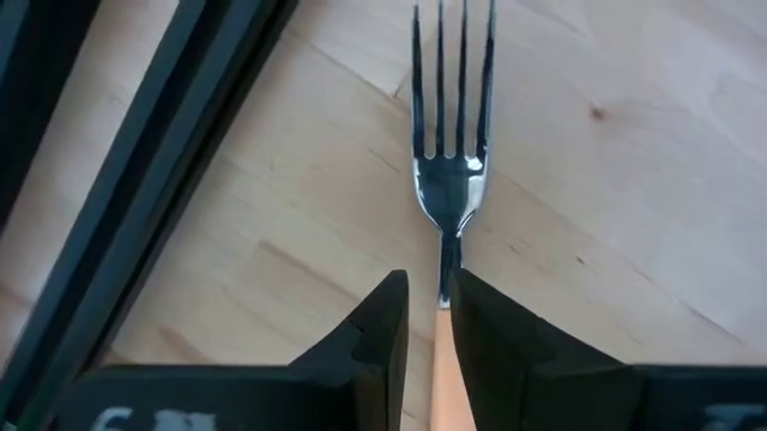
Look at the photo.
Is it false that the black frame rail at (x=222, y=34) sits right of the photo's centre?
yes

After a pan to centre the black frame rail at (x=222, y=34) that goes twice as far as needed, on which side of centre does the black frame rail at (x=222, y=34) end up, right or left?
right

